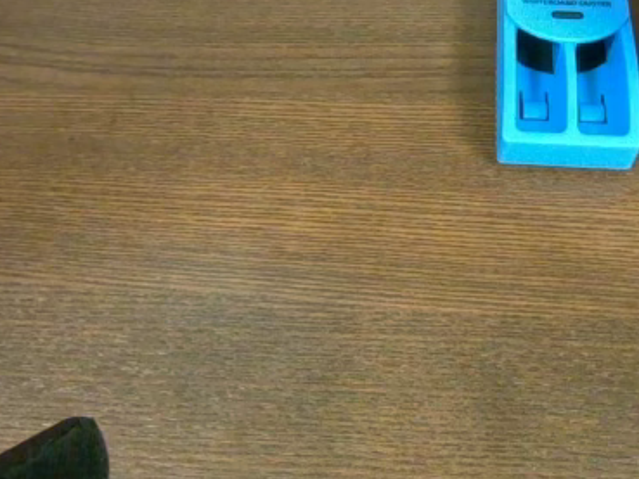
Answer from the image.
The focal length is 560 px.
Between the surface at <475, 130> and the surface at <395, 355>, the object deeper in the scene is the surface at <475, 130>.
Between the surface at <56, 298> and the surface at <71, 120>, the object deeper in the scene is the surface at <71, 120>.
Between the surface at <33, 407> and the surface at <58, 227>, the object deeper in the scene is the surface at <58, 227>.
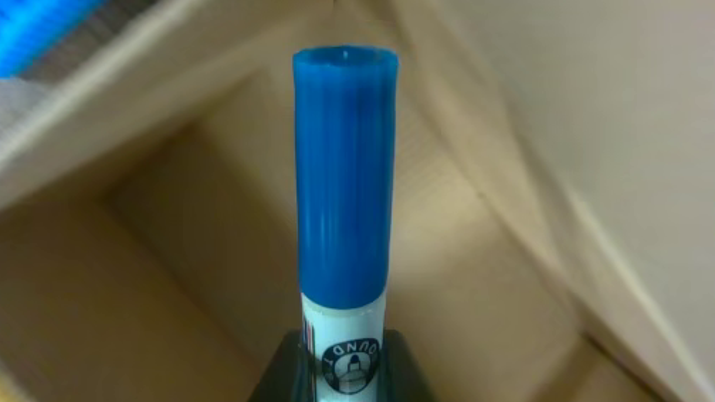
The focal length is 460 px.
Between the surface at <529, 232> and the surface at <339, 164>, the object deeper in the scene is the surface at <529, 232>.
